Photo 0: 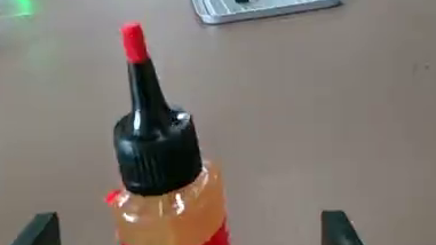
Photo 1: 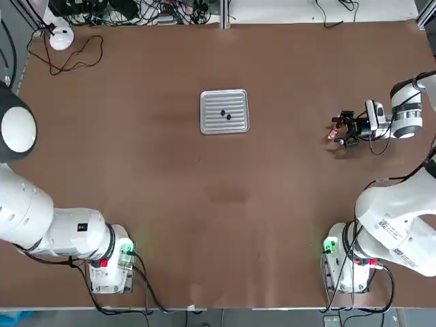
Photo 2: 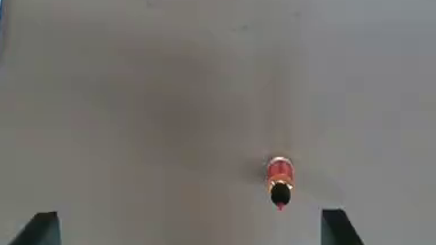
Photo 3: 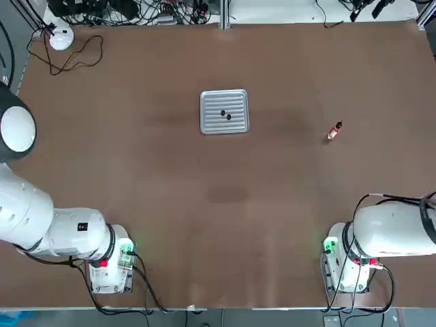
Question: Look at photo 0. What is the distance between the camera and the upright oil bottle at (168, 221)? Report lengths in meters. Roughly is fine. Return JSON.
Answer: {"answer_m": 0.11}

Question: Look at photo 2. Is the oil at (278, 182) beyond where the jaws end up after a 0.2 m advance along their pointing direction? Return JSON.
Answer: {"answer": true}

